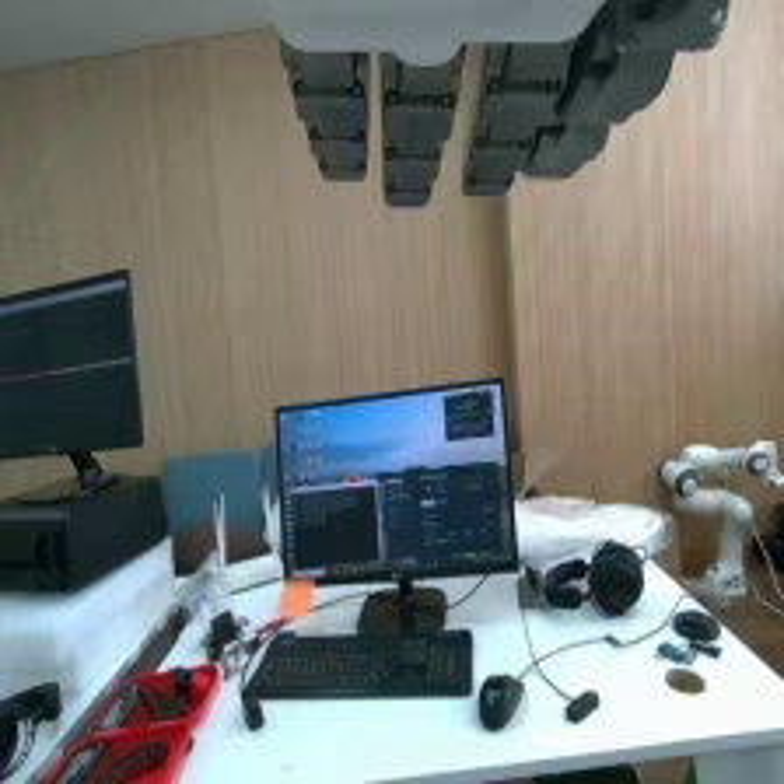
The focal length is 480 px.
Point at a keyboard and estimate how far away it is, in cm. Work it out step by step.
Pixel: (348, 666)
Opposite edges: (260, 667), (470, 663)
Apparent span = sqrt((470 - 260)**2 + (667 - 663)**2) = 210 px
Physical span ~ 42.9 cm
Depth = focal length * physical span / apparent span = 480 * 42.9 / 210 = 98.1 cm
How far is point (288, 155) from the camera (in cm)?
271.9
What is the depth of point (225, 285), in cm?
276.5
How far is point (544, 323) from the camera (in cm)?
264.5
